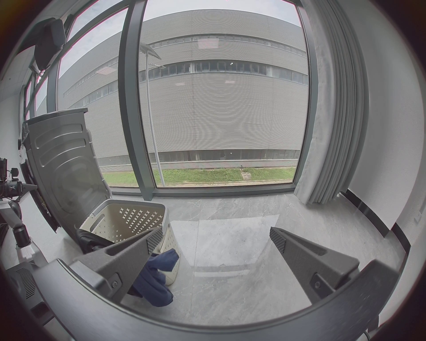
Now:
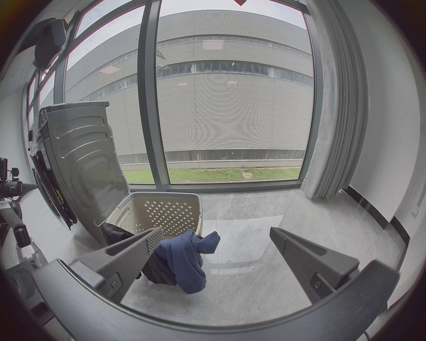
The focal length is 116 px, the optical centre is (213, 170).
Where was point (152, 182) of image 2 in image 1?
[137, 185]
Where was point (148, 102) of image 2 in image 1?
[128, 105]
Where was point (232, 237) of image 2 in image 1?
[212, 247]
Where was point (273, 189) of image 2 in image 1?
[264, 193]
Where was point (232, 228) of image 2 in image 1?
[213, 237]
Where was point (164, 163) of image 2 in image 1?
[148, 166]
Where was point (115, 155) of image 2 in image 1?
[95, 160]
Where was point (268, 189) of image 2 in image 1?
[259, 193]
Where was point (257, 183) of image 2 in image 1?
[246, 187]
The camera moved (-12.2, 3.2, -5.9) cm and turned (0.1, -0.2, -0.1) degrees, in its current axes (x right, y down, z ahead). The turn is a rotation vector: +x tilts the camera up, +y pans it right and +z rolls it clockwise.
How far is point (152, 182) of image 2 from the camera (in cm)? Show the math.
Same point in image 1: (137, 185)
Lens distortion: too large to triangulate
Depth ≈ 111.7 cm
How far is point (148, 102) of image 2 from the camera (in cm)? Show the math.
Same point in image 1: (128, 105)
Lens distortion: too large to triangulate
Depth ≈ 69.1 cm
